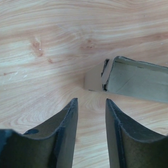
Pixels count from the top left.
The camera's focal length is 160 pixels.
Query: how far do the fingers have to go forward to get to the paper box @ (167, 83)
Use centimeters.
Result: ~1.7 centimeters
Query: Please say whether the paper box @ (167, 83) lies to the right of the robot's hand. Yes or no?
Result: Yes
